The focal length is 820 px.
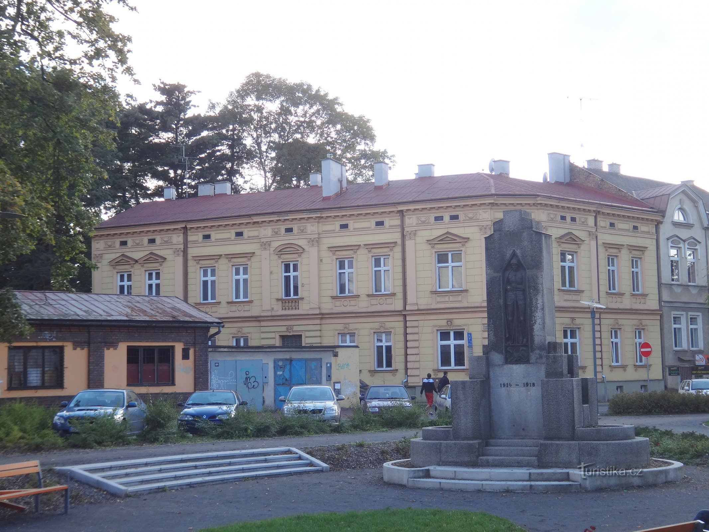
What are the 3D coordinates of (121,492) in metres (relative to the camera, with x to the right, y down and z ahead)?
(-3.75, 3.65, 13.27)

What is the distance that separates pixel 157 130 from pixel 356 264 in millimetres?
25739

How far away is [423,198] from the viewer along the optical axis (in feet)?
136

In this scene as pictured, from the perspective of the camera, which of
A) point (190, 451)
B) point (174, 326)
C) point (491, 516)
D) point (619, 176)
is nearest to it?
point (491, 516)

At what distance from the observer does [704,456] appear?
16328 millimetres

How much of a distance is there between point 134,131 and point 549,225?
108 ft

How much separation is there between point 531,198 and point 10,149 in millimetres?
26817

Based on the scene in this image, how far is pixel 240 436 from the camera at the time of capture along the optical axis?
71.3 feet

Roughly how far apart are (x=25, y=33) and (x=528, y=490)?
16.5 metres

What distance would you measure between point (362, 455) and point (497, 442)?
3608 mm

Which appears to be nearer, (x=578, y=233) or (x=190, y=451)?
(x=190, y=451)

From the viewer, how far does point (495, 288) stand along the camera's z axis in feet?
51.3

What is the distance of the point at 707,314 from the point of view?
48438 mm

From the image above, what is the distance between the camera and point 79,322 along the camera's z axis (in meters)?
28.9

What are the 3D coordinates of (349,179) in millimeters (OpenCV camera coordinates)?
(-321, -5964, 56750)

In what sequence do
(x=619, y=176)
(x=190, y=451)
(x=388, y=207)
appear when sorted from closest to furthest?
(x=190, y=451), (x=388, y=207), (x=619, y=176)

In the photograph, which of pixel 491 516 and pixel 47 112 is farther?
pixel 47 112

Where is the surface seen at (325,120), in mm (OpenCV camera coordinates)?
(-2026, -10309, 58406)

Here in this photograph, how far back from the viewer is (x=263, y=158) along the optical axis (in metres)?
59.9

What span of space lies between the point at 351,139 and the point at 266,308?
1890 cm

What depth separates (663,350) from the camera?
4572 cm

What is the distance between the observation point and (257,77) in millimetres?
59188

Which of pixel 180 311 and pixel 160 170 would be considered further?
pixel 160 170
